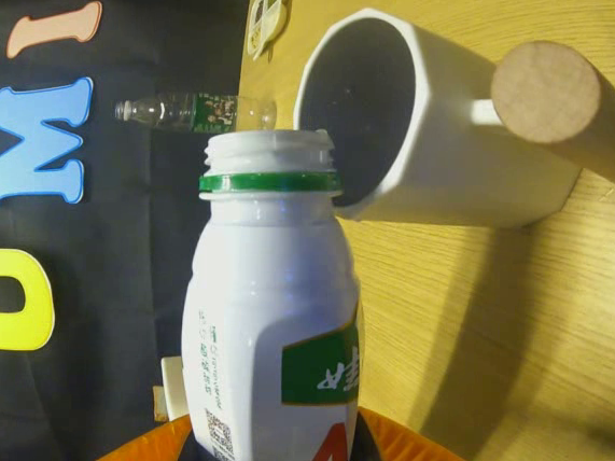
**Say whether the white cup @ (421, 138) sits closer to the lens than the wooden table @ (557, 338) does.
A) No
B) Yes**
B

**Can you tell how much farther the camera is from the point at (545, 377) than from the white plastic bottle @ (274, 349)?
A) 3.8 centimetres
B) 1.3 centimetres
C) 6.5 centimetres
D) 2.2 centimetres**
A

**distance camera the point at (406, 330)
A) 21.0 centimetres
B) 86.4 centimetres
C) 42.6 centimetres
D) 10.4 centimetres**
A

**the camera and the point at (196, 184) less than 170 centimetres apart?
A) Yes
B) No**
A

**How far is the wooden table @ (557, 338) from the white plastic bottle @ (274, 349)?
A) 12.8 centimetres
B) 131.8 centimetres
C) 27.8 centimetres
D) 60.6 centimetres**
A

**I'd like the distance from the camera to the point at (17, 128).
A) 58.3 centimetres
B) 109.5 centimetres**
A

